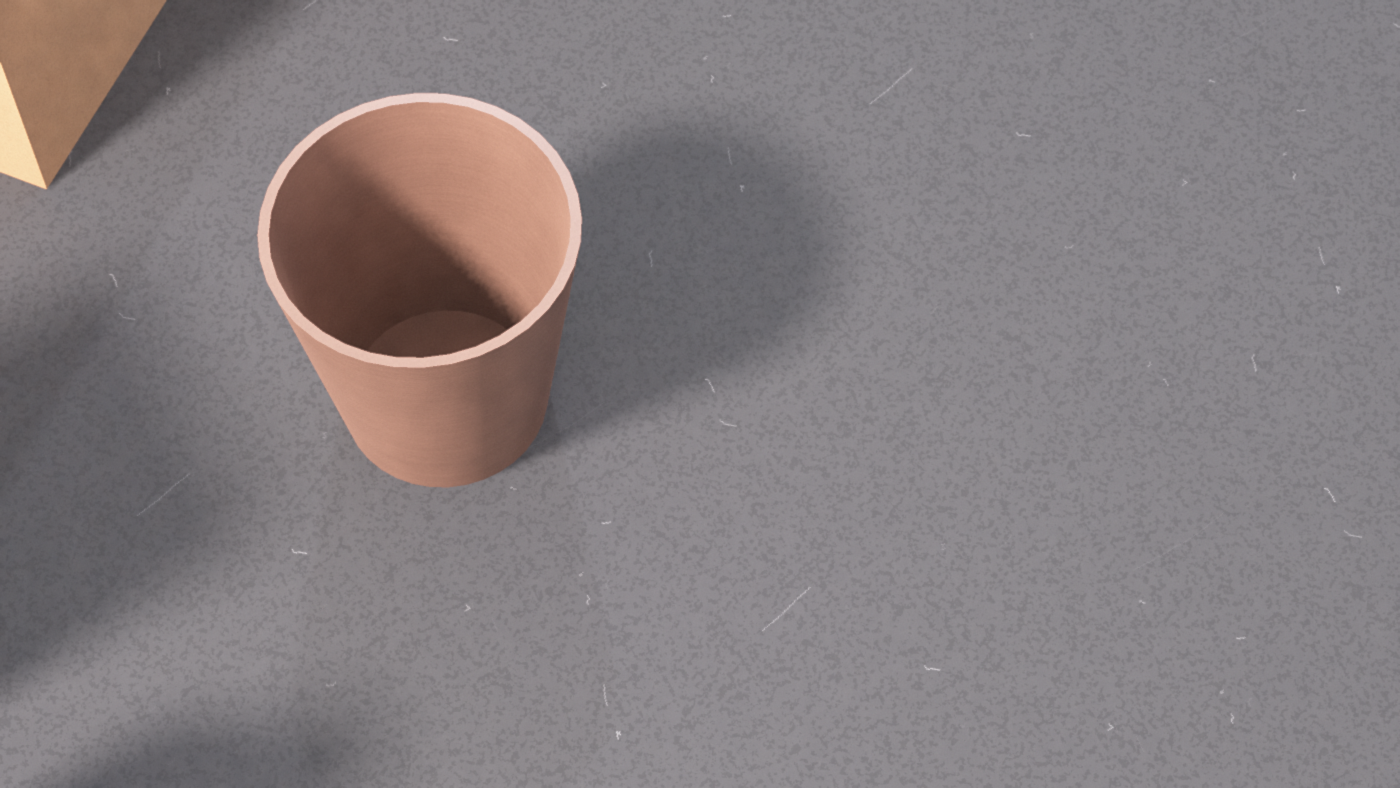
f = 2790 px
Estimate, in the real 3D scene, the distance from the surface at x=315, y=141 to the cup @ x=427, y=276. In inches, please. Use a full sentence.
Answer:
The Euclidean distance from the surface at x=315, y=141 to the cup @ x=427, y=276 measures 3.2 in.
What's the z-distance of the surface at x=457, y=279 from the camera (inches)? Use a full sentence.
Answer:
The range from the camera to the surface at x=457, y=279 is 33.8 in.
Given 73 in, is the surface at x=315, y=141 nearer the camera than that?
Answer:
yes
How far back from the lens is the cup @ x=427, y=276 (inches)? Use a full sentence.
Answer:
Along the camera's viewing axis, the cup @ x=427, y=276 is 33.7 in out.
Depth to the surface at x=568, y=323, please. In inches, please. Use a full sentence.
Answer:
The surface at x=568, y=323 appears at a camera distance of 34.4 in.
Camera distance of the surface at x=461, y=294 (inches)? Use a full sentence.
Answer:
The range from the camera to the surface at x=461, y=294 is 34.0 in.
Compute the depth of the surface at x=416, y=110 in camera coordinates. In inches, please. Use a full sentence.
Answer:
The estimated depth of the surface at x=416, y=110 from the camera is 31.4 in.
